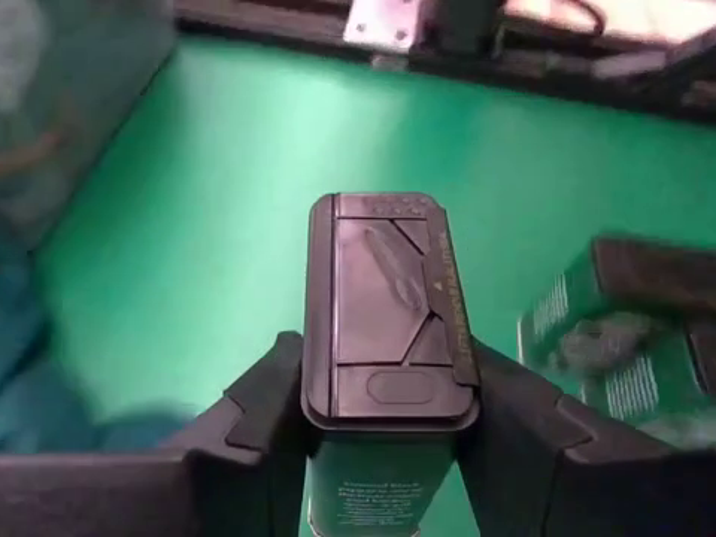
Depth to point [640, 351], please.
In camera coordinates, point [640, 351] has a depth of 20.8 cm.
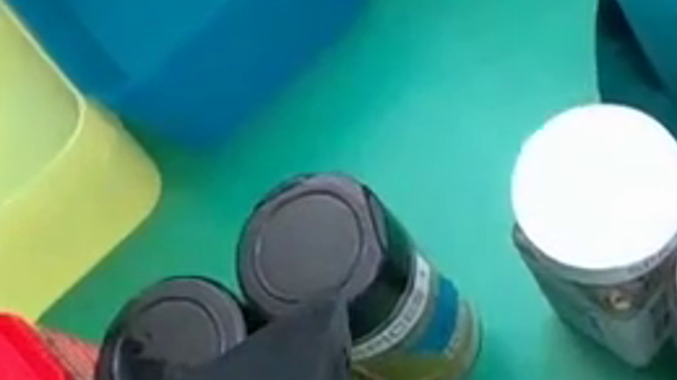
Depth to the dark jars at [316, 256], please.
In camera coordinates, the dark jars at [316, 256] has a depth of 23.1 cm.
